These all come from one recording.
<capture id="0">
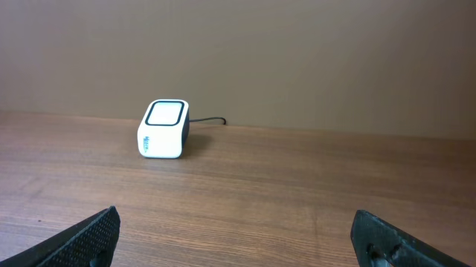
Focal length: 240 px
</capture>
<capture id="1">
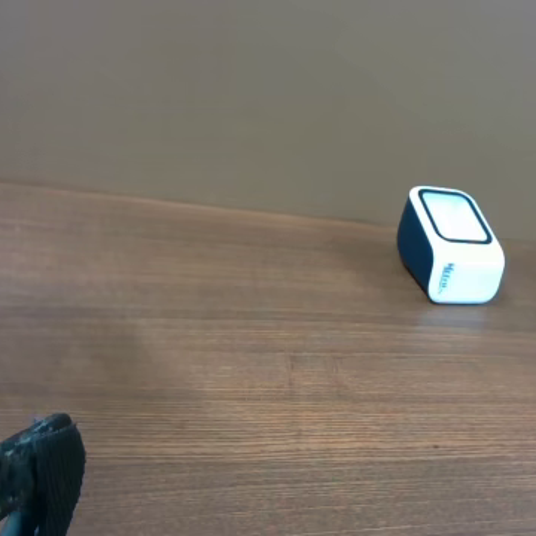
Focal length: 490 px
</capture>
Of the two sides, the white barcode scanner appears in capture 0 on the left.
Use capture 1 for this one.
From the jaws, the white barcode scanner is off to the right as seen in the photo.
